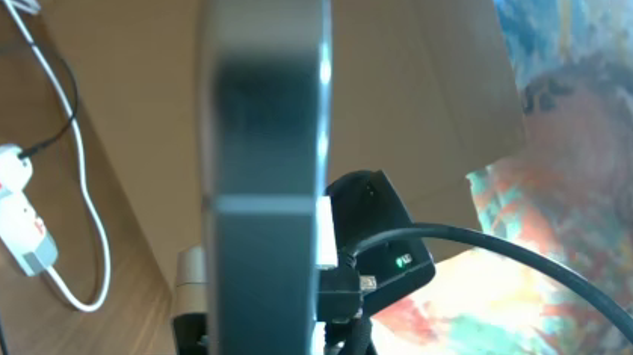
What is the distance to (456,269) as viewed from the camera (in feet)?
8.548

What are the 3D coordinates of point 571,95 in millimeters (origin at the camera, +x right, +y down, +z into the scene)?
(1216, -386, 2482)

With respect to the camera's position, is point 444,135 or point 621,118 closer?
point 444,135

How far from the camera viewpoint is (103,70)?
89.3cm

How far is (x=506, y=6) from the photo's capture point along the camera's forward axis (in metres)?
2.404

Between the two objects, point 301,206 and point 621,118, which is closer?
point 301,206

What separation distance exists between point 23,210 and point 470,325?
2544 mm

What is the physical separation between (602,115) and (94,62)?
2399mm

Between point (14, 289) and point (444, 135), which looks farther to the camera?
point (444, 135)

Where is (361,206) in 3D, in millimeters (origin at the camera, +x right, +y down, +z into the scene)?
(22, 15, 249)

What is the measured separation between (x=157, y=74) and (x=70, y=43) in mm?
166

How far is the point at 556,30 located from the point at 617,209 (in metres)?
0.943

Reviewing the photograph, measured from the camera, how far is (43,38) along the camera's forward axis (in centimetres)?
82.7

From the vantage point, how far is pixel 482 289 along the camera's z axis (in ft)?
8.645

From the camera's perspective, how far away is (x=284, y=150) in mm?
48

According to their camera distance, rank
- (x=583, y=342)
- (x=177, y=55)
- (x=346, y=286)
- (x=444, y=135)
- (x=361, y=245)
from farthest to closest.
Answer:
(x=583, y=342)
(x=444, y=135)
(x=177, y=55)
(x=361, y=245)
(x=346, y=286)

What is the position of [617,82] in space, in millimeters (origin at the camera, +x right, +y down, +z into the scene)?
(1414, -444, 2466)

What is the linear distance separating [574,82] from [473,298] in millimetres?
1174

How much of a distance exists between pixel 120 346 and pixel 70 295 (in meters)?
0.136

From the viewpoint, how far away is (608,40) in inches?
95.69

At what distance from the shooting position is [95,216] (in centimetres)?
76.2

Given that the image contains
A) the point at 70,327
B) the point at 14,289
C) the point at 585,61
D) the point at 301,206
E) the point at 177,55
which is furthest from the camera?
the point at 585,61

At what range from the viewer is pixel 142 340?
0.768 meters
